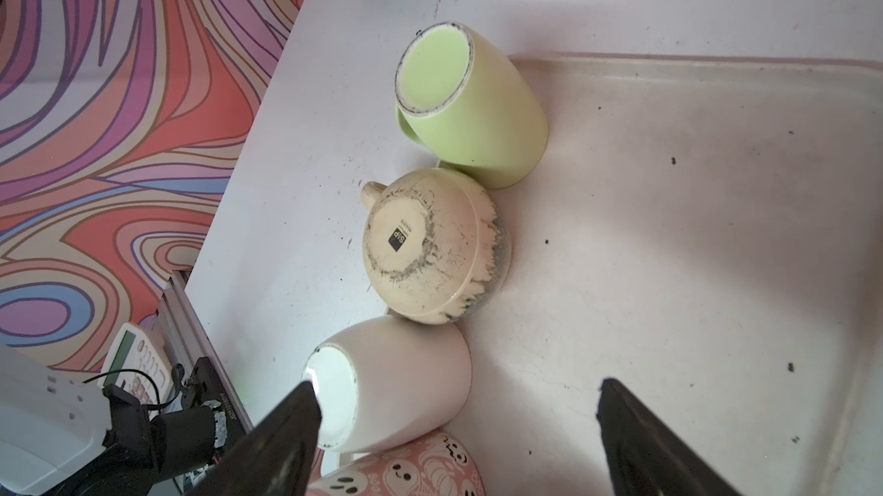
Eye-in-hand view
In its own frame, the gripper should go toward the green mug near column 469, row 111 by 1.2 cm right and 4.9 cm up.
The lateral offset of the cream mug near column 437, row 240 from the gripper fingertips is 0.7 cm left.
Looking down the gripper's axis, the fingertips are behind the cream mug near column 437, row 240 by 10.0 cm.
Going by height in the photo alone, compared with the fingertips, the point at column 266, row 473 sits lower.
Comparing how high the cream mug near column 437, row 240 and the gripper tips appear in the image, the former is higher.
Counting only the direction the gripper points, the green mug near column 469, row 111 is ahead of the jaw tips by 13.2 cm.
